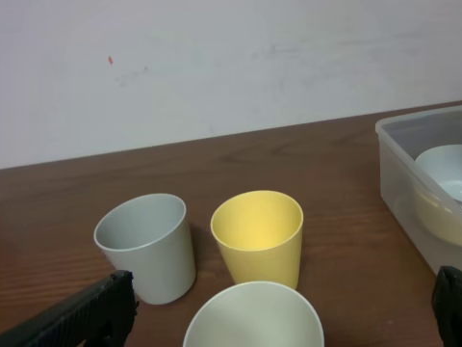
Which way would a fan aimed from the yellow cup @ <257, 220> at the pale round plastic cup @ <141, 234> push the air, left or right as seen by the camera?
A. right B. left
Answer: B.
Would choosing the pale round plastic cup @ <141, 234> be an error if the request was for whichever of the pale round plastic cup @ <141, 234> and the yellow cup @ <257, 220> is further right in the image?
A. no B. yes
Answer: B.
